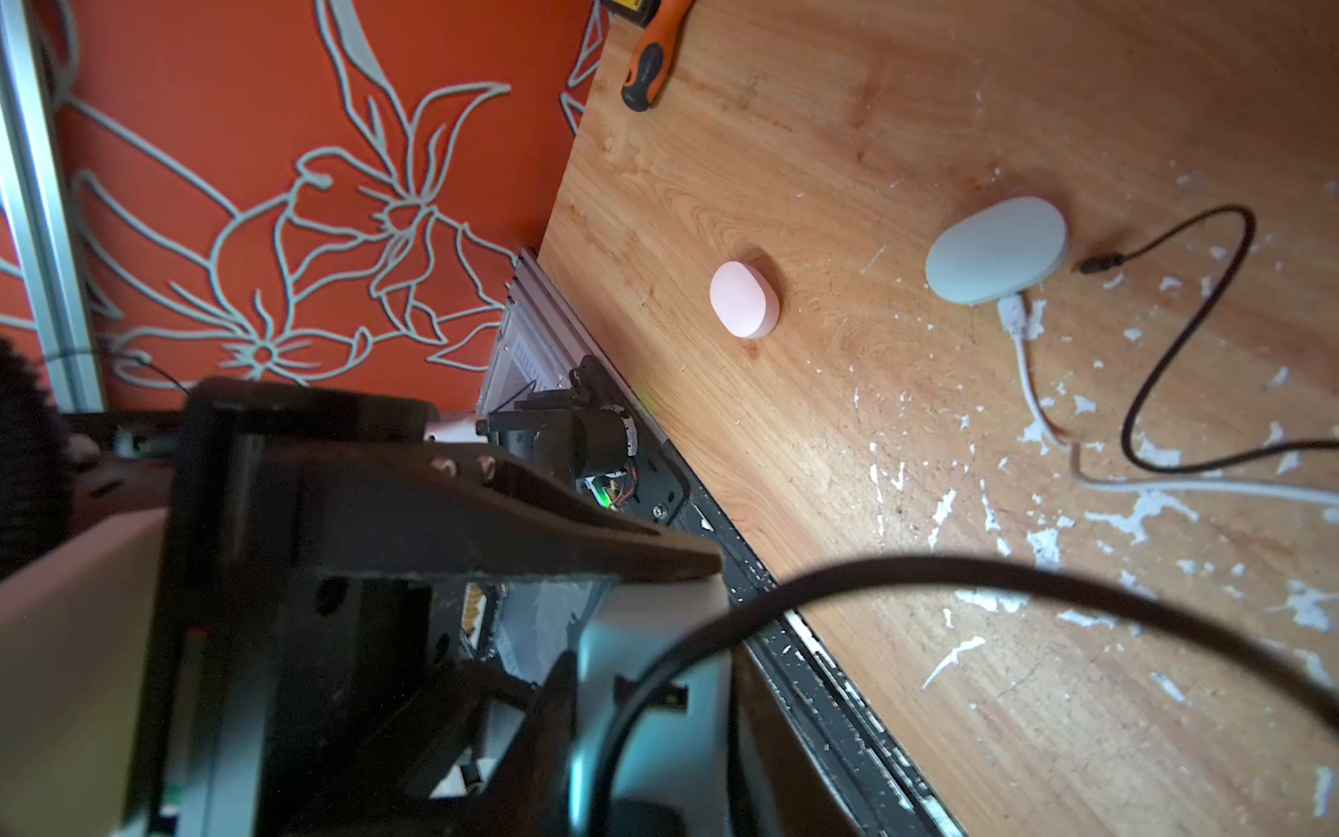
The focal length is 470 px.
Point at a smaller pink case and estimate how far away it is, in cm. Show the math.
Pixel: (746, 296)
Opposite edges: (719, 268), (768, 333)
Size in the image = √((768 - 719)² + (333 - 268)²) = 81 px
Actual size ≈ 6.3 cm
Depth = focal length × actual size / size in the image = 470 × 6.3 / 81 = 36.6 cm
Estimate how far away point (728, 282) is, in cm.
35.9
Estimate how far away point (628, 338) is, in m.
0.487
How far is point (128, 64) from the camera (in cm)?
37.0
